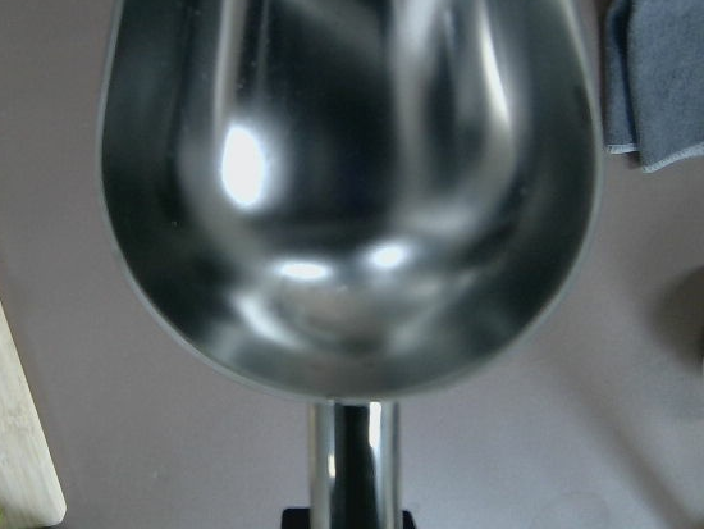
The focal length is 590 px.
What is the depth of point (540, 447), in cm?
45.5
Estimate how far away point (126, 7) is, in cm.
13.8
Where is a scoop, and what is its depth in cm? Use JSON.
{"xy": [344, 146], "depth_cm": 13.8}
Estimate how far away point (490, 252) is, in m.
0.14
